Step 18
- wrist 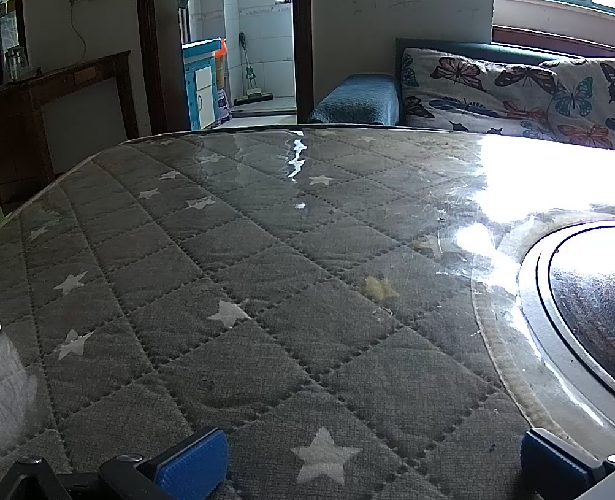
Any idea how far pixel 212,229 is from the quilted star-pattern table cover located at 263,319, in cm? approx. 12.0cm
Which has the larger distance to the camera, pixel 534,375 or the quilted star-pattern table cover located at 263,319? the quilted star-pattern table cover located at 263,319
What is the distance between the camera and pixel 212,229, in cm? approx. 32.9cm
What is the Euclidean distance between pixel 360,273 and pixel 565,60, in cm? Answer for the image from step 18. approx. 182.2cm
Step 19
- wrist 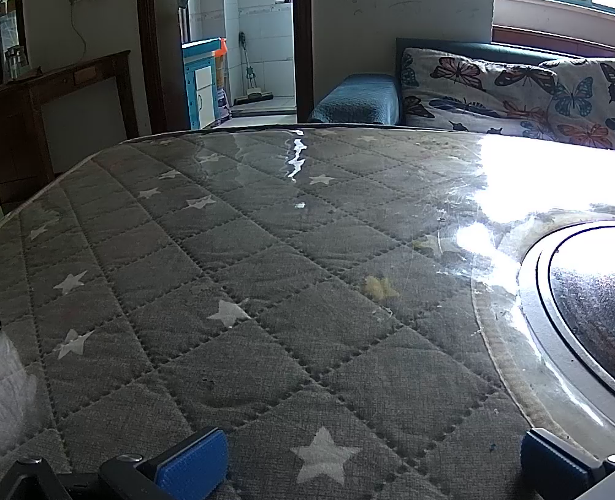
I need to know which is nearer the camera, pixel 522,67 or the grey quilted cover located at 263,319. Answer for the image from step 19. the grey quilted cover located at 263,319
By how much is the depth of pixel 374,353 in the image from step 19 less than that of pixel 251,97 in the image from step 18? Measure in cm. 402.6cm
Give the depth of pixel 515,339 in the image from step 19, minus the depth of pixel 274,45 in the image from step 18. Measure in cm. -377.6cm
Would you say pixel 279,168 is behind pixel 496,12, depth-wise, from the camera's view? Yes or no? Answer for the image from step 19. no
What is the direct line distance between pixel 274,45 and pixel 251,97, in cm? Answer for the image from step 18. approx. 55.3cm
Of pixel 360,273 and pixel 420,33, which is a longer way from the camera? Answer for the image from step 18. pixel 420,33
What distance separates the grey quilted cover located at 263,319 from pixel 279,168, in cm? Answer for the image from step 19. approx. 22.9cm
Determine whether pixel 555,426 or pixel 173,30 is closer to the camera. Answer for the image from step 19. pixel 555,426
